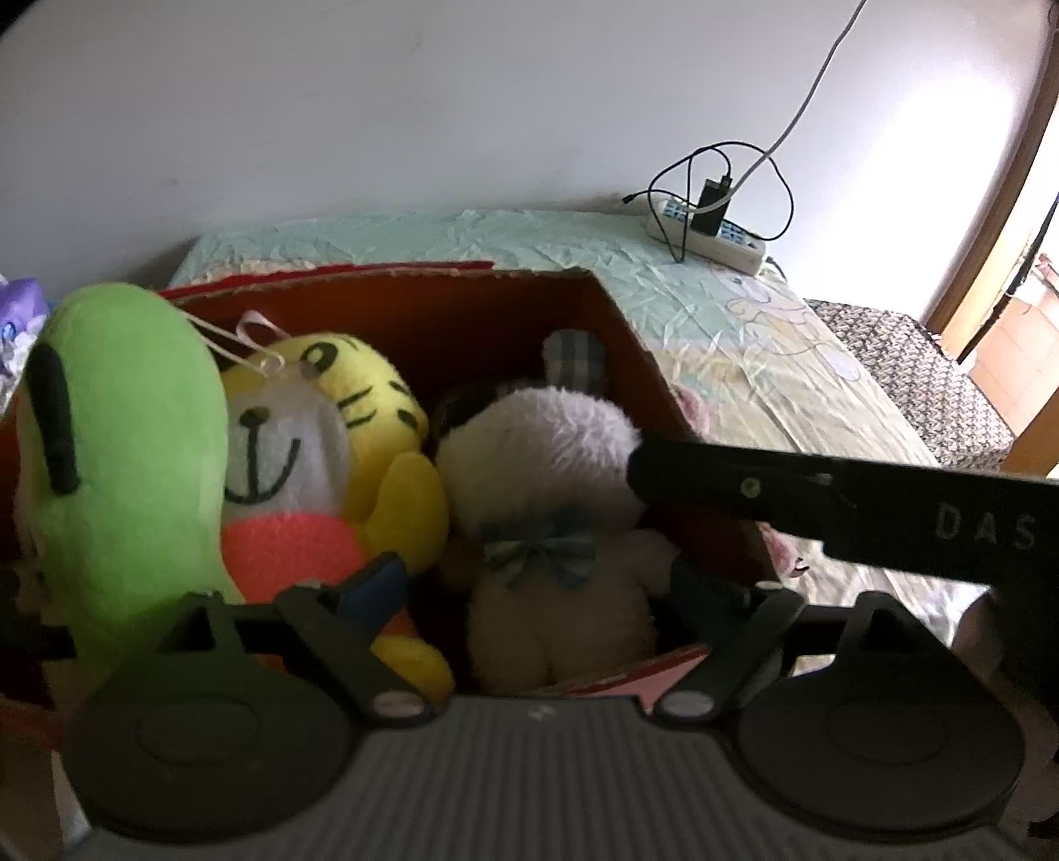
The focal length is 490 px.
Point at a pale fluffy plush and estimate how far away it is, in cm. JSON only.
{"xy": [535, 452], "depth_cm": 16.1}
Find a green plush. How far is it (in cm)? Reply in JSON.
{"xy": [123, 414], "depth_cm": 8.8}
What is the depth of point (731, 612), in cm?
10.0
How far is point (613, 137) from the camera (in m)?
0.555
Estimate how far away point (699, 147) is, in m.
0.594
